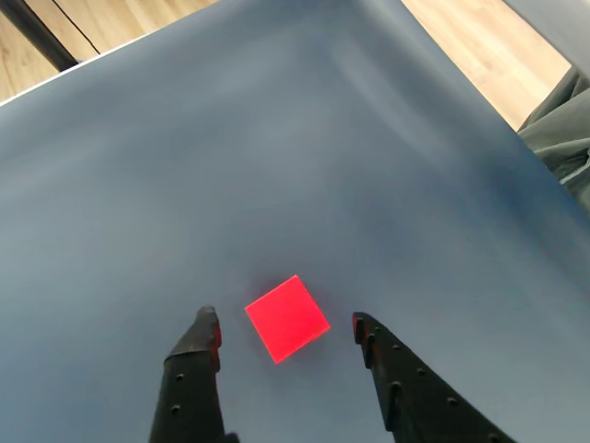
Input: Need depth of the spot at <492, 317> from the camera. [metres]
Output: 0.152 metres.
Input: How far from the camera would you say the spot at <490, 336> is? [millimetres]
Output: 150 millimetres.
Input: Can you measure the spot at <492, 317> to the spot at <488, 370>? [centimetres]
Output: 3.0 centimetres.
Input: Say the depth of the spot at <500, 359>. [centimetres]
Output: 14.6 centimetres.
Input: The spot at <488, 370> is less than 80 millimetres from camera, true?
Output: No.
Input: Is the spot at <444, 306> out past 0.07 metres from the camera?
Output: Yes.
